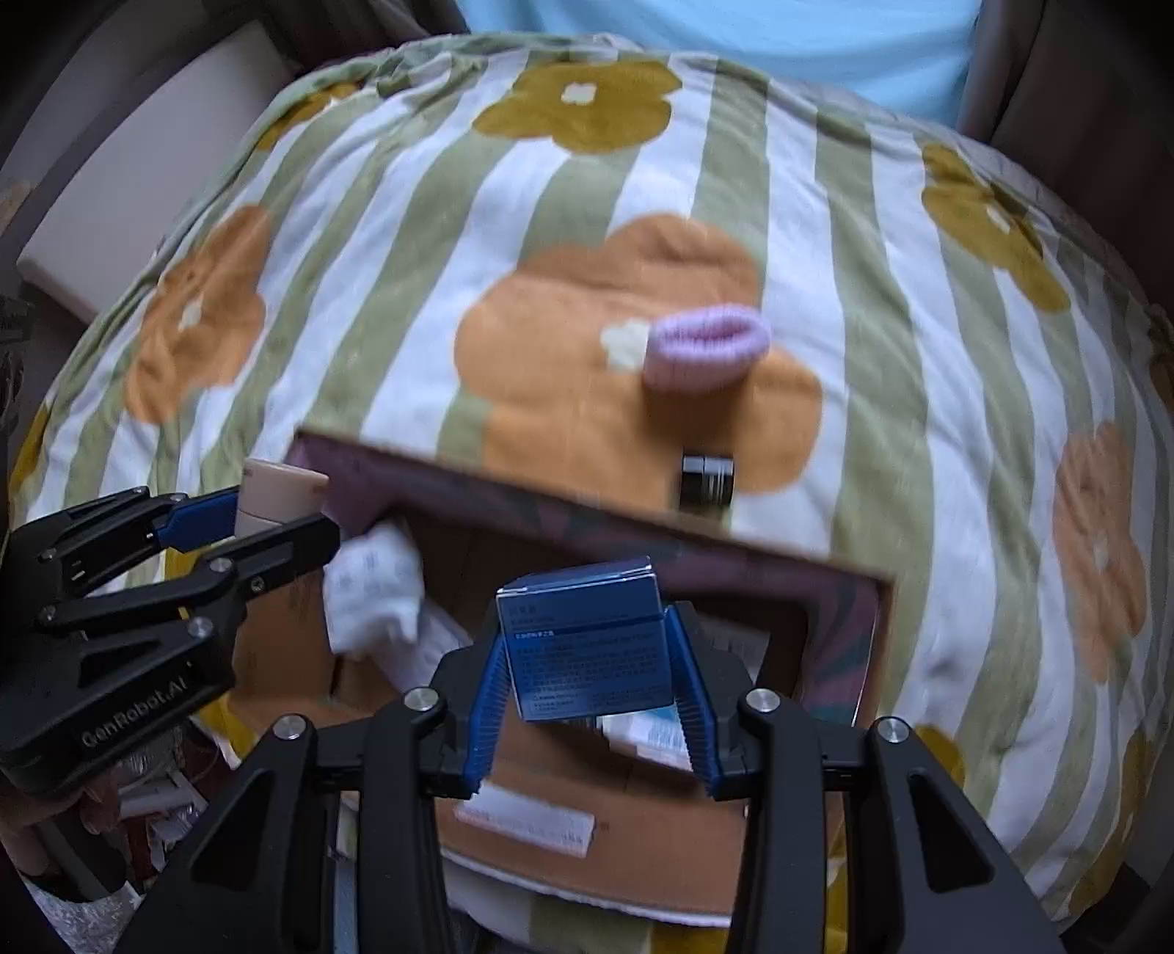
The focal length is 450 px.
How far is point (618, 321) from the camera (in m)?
0.303
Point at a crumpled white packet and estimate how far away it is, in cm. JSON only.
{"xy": [374, 587], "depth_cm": 22.1}
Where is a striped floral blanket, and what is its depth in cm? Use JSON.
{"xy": [843, 243], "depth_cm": 29.2}
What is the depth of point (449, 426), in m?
0.304
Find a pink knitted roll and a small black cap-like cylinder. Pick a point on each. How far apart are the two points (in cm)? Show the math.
Pink knitted roll: at (704, 344), depth ≈ 24.8 cm
Small black cap-like cylinder: at (708, 478), depth ≈ 25.4 cm
Difference across the image ≈ 7.9 cm
Depth difference = 25.4 − 24.8 = 0.6 cm
Total distance = √(difference across the image² + depth difference²) = √(7.9² + 0.6²) = 7.9 cm
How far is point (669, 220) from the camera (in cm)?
31.3
